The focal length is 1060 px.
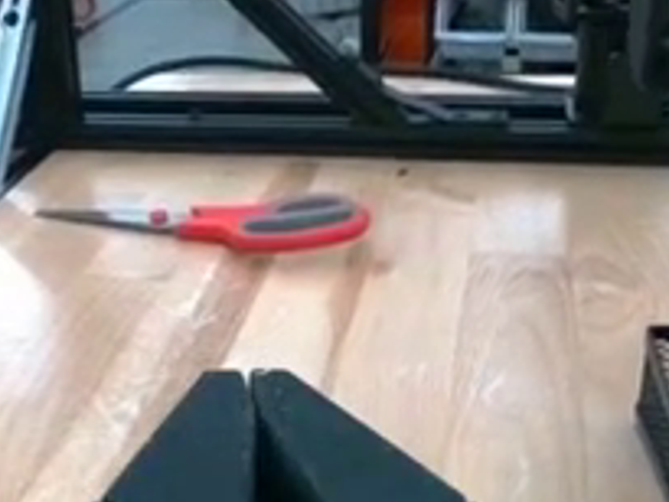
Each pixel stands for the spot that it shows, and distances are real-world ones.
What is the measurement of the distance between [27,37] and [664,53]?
17.70 inches

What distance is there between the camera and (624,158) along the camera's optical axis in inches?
25.07

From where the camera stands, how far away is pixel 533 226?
563 millimetres

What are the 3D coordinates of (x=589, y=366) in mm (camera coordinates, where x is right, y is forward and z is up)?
(96, 441, -45)

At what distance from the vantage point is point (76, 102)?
2.246 feet

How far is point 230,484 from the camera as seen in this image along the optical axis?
79 millimetres

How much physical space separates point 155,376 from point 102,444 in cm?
5.0

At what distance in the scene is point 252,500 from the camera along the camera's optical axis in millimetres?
81

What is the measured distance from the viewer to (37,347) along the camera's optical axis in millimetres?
457

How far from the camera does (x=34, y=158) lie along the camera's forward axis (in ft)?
2.210

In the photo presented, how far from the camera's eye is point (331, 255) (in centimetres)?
53.9

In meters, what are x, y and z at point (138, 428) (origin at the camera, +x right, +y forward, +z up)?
(-0.075, 0.400, -0.067)

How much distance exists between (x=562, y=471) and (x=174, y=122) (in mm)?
388

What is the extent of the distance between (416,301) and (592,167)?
193 millimetres

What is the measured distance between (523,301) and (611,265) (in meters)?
0.055

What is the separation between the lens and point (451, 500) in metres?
0.078

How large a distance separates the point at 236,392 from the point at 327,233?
443mm

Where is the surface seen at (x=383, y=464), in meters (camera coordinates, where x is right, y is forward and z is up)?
(0.003, 0.084, -0.016)
